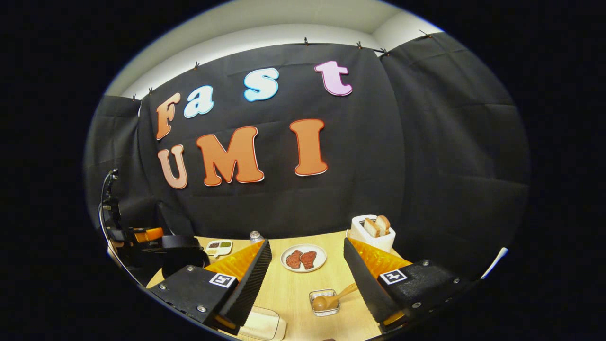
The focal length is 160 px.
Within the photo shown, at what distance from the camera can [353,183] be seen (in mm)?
785

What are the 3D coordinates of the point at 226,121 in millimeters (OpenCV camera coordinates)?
(-406, -304, 666)

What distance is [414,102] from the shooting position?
57.9 centimetres

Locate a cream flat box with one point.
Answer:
(261, 324)

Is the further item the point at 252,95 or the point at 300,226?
the point at 300,226

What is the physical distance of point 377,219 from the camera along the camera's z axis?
0.501 meters

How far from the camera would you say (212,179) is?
0.710m

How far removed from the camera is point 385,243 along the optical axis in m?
0.417

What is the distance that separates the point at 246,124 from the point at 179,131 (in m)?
0.457

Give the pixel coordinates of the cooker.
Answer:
(184, 257)

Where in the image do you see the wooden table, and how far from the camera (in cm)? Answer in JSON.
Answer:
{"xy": [293, 288], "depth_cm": 38.3}

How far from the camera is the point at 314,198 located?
784 millimetres

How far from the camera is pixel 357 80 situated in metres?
0.676

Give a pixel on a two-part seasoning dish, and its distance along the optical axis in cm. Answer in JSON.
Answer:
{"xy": [218, 246], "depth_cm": 65.3}

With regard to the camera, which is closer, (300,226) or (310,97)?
(310,97)

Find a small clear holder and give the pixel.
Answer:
(316,294)

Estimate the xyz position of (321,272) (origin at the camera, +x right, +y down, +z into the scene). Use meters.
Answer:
(0.061, 0.432, 0.466)

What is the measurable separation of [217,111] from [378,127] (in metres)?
0.879

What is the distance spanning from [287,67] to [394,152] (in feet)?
2.674

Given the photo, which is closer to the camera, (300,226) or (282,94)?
(282,94)

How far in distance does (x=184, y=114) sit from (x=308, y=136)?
772 mm

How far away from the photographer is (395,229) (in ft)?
2.693

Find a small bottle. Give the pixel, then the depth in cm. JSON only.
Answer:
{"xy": [256, 235], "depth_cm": 53.8}
